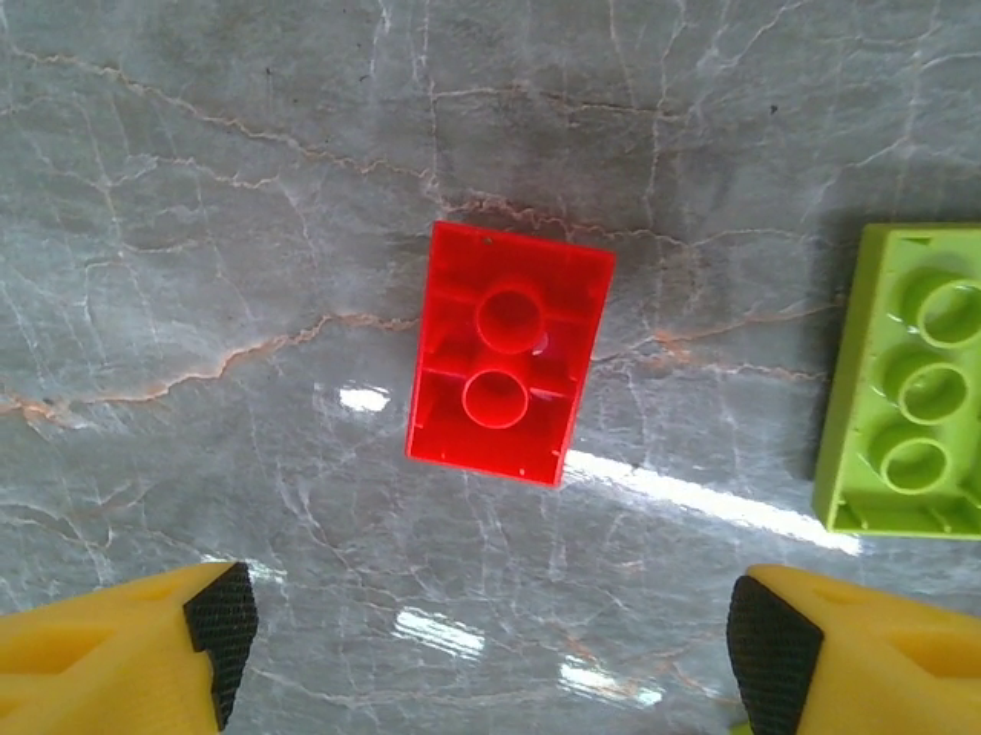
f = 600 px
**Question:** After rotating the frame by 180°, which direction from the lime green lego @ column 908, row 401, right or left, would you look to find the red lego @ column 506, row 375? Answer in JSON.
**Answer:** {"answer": "right"}

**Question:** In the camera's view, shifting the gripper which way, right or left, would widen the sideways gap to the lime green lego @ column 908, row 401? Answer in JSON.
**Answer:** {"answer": "left"}

